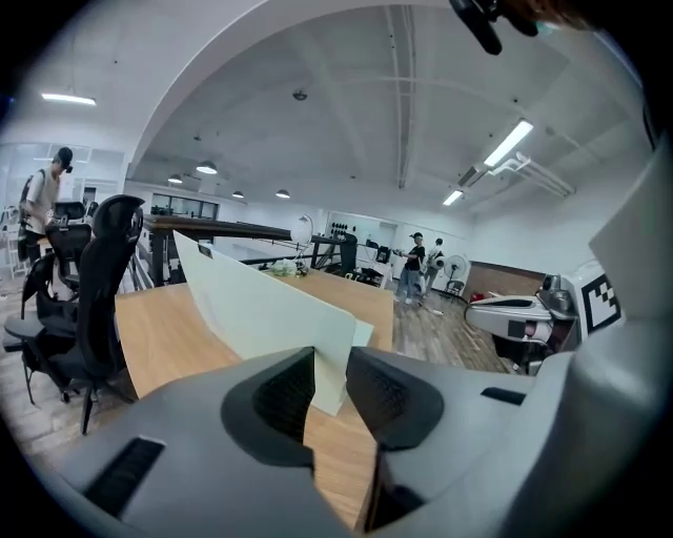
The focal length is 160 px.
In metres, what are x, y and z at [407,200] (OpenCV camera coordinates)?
(2.636, -2.474, 5.137)

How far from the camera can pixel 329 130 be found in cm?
301.2

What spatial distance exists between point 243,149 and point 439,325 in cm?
714.7

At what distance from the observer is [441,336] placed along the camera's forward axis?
211.4 centimetres

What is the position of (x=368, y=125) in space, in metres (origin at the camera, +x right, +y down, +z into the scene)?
(0.727, -3.020, 2.621)

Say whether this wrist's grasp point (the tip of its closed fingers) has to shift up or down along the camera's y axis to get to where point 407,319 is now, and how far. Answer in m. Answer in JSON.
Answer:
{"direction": "down", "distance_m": 0.850}

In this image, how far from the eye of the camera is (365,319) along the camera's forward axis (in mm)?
624

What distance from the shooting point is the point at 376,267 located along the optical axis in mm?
2591

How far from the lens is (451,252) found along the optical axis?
4.955 metres

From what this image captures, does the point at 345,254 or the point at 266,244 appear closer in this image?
the point at 345,254

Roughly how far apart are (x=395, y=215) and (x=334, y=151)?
9.776 feet

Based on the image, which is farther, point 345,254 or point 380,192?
point 380,192

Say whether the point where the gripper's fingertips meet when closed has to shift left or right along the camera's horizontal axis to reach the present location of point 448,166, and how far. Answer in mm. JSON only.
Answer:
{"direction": "right", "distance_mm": 2885}

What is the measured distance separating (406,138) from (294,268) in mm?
3650

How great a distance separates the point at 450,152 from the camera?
101.13 inches

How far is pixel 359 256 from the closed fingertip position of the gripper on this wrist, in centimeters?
271.1

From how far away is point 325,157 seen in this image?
4.245 meters

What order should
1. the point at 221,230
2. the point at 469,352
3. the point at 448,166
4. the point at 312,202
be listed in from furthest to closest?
the point at 312,202 > the point at 448,166 > the point at 469,352 > the point at 221,230

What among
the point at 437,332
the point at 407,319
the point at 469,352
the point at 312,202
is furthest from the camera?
the point at 312,202

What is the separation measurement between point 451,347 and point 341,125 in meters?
4.647

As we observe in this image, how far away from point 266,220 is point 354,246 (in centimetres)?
516.7

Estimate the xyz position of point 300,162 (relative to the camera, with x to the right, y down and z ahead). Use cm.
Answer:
(-115.7, -367.4, 479.6)

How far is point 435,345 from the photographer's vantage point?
1864 mm

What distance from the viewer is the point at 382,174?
15.180 feet

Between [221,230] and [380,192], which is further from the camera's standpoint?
[380,192]

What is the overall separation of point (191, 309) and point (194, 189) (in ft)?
22.893

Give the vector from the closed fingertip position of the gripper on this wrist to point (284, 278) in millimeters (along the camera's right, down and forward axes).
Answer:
(-298, 6, 795)
